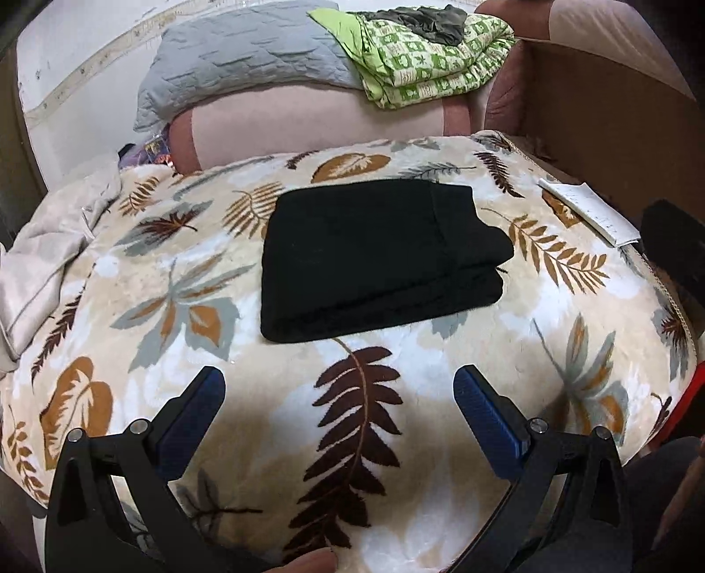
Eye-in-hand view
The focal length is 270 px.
Q1. Let me know the depth of the spot at (393, 518). Answer in a sentence.
A1. Measured from the camera, the spot at (393, 518) is 108 millimetres away.

Q2. Pick the farther one: the spot at (421, 169) or the spot at (388, 378). Answer in a sentence.
A2. In terms of distance to the camera, between the spot at (421, 169) and the spot at (388, 378) the larger belongs to the spot at (421, 169).

Q3. Along the viewing direction, how far away is the spot at (326, 385)? Answer in a sentence.
A3. The camera is separated from the spot at (326, 385) by 171 millimetres.

Q4. Report the depth value at the spot at (519, 306). Answer in a sentence.
A4. In this image, the depth of the spot at (519, 306) is roughly 196 millimetres.

Q5. What distance is the spot at (159, 135) from the camera at? Answer in a sentence.
A5. Relative to the camera, the spot at (159, 135) sits at a depth of 509 millimetres.

